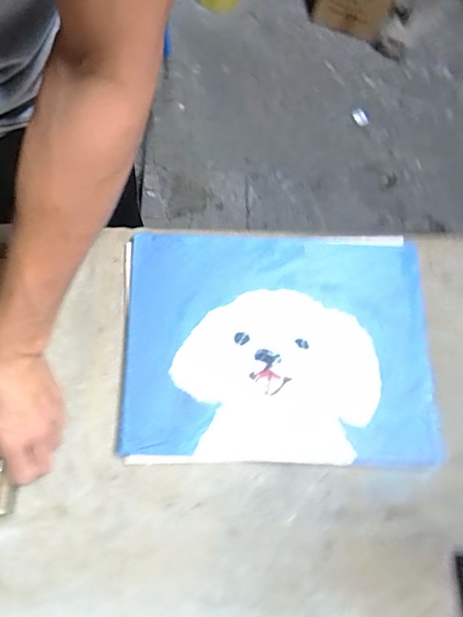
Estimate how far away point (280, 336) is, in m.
0.457
